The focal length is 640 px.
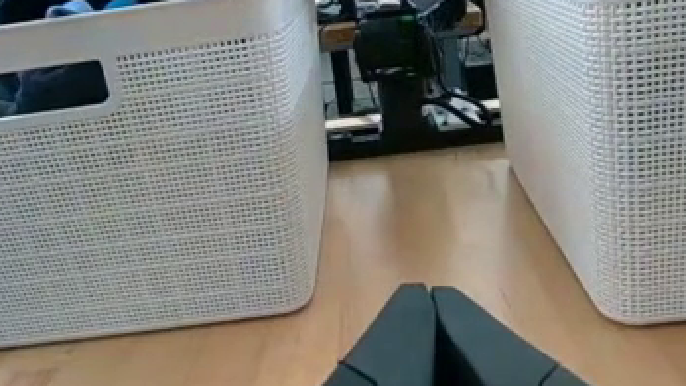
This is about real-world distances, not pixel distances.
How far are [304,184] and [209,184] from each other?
0.238 ft

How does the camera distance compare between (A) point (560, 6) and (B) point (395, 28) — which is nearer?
(A) point (560, 6)

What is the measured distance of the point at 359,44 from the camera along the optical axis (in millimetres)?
708

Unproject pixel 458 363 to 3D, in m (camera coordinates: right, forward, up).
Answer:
(0.015, 0.079, -0.021)

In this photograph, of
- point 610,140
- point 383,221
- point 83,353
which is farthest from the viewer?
point 383,221

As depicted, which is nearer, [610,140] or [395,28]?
[610,140]

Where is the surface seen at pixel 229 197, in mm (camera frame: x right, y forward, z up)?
(-73, 419, -3)

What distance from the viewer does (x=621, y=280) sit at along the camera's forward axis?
383 millimetres

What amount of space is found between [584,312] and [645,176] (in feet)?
0.368

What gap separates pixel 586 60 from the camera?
13.35 inches

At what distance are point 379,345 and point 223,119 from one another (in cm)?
32.9

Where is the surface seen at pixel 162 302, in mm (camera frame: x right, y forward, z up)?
(-128, 457, -78)

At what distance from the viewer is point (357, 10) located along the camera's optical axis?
0.713m

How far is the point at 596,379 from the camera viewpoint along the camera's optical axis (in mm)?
352

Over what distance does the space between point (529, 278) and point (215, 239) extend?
22.7 centimetres

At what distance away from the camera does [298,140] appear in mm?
446

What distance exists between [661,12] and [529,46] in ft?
0.557

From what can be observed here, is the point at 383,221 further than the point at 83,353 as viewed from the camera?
Yes

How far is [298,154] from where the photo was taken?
44.2cm

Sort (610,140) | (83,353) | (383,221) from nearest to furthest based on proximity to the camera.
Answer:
(610,140) < (83,353) < (383,221)

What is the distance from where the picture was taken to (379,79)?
0.738 metres

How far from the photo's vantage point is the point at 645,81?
32.3 cm
